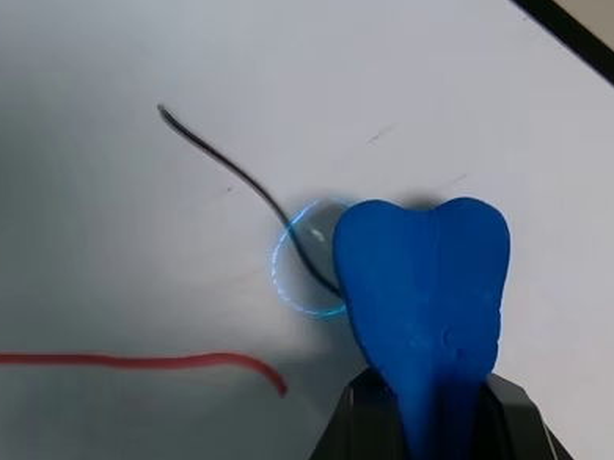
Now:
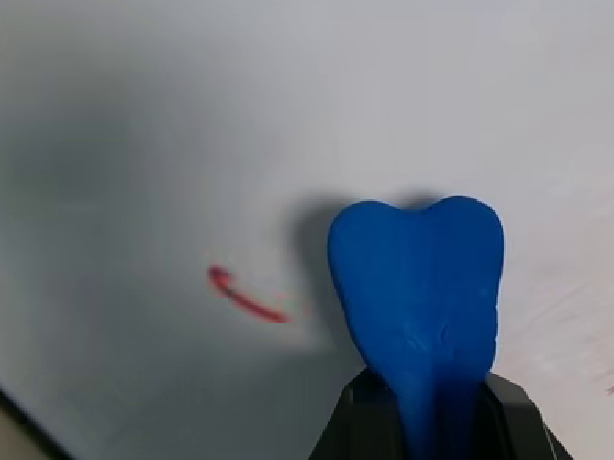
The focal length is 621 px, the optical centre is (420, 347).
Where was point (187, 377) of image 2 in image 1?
out of view
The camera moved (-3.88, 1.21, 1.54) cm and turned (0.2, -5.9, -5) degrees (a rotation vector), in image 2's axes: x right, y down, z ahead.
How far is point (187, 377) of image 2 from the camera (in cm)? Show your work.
Same point in image 1: out of view, so can't triangulate
Estimated depth ≈ 14.3 cm
